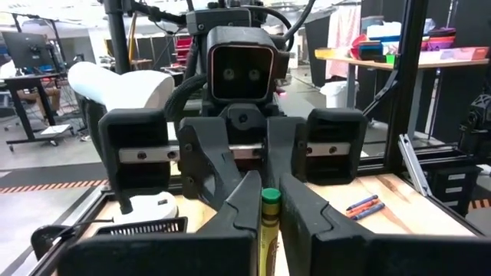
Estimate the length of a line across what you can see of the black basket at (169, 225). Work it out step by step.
Real size: about 15.5 cm
Edge pixels: (96, 234), (186, 224)
Size in the image = sqrt((186 - 96)^2 + (234 - 224)^2) = 91 px
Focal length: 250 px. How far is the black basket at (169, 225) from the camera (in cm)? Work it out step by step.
Depth = focal length * real size / size in the image = 250 * 15.5 / 91 = 42.6 cm
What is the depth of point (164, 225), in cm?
44.0
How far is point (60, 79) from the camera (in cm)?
376.5
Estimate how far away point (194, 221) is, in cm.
51.0
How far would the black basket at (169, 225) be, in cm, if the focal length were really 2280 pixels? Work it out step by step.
Depth = focal length * real size / size in the image = 2280 * 15.5 / 91 = 388.4 cm
